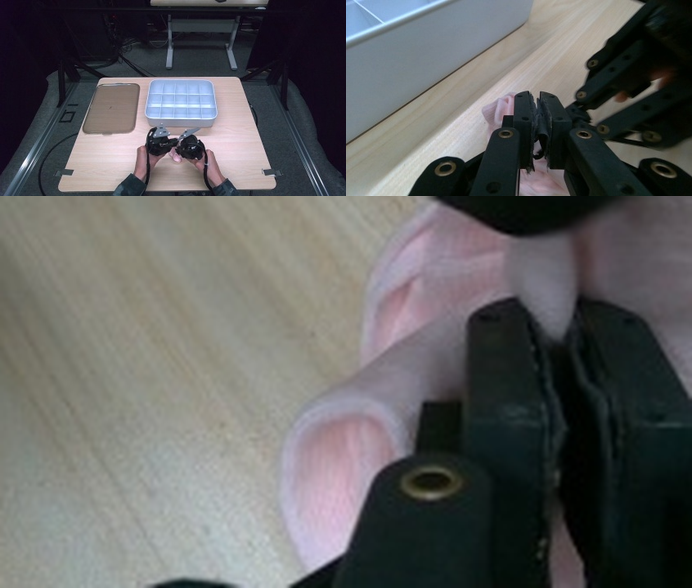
Is distance camera to the surface at (417, 218) smaller than 0.2 m?
A: Yes
B: No
A
Is distance camera to the wooden table located at (8, 425) smaller than 0.09 m?
A: Yes
B: No
B
Is distance camera to the surface at (222, 393) smaller than 0.3 m?
A: Yes
B: No
A
Is distance camera to the surface at (658, 554) smaller than 0.029 m?
A: Yes
B: No
B
Is distance camera to the surface at (585, 207) smaller than 0.05 m?
A: No
B: Yes
A
Is distance camera to the surface at (92, 439) smaller than 0.3 m?
A: No
B: Yes
B
